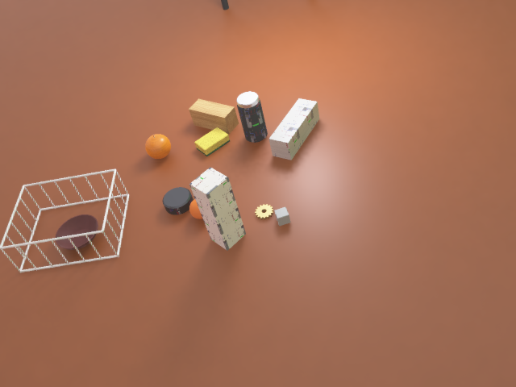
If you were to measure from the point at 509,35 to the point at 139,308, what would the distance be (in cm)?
152.0

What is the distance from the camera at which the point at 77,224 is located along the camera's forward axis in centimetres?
156.2

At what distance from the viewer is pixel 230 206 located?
1.340m

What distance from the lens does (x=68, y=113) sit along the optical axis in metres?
2.020

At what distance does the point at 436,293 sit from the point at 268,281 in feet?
1.286

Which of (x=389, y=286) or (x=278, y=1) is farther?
(x=278, y=1)

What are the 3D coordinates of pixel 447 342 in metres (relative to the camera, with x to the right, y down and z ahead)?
(0.398, 0.313, 1.123)

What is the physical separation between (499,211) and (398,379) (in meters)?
0.520

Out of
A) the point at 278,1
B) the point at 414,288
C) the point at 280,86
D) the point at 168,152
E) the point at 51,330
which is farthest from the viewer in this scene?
the point at 278,1

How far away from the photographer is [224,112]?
172.0 cm

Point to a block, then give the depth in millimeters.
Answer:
[214,115], 1722 millimeters

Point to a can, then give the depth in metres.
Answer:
(177, 201), 1.523 metres

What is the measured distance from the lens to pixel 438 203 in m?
1.385

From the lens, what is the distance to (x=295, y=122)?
1.614 m

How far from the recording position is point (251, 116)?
1.614m

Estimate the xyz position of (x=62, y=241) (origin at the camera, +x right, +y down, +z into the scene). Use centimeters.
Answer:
(-55.7, 13.7, 152.2)

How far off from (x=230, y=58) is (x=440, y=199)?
104.8 centimetres

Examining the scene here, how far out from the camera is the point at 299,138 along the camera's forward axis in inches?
63.68

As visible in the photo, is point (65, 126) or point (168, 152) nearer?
point (168, 152)
